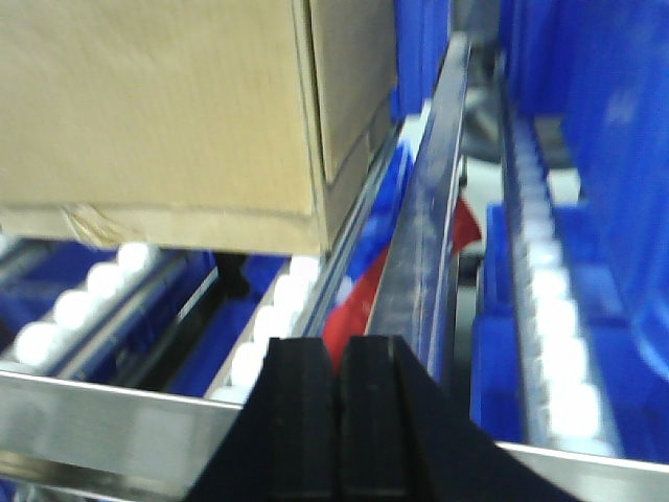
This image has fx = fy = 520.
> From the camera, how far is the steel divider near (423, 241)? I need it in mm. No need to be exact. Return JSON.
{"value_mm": 351}
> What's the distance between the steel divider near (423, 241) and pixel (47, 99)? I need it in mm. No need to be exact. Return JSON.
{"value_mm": 275}
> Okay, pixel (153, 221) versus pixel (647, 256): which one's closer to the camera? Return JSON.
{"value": "pixel (647, 256)"}
